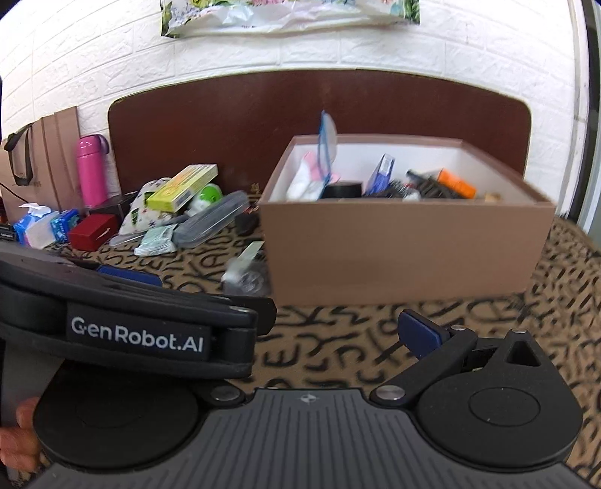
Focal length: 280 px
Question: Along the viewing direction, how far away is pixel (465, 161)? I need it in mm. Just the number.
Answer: 414

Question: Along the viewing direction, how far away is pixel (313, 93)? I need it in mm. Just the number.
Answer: 418

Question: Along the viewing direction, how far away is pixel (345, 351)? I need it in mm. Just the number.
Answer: 233

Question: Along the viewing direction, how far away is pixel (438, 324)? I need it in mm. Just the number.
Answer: 251

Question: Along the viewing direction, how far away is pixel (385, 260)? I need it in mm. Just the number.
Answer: 248

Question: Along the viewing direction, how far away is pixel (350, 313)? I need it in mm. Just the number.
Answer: 274

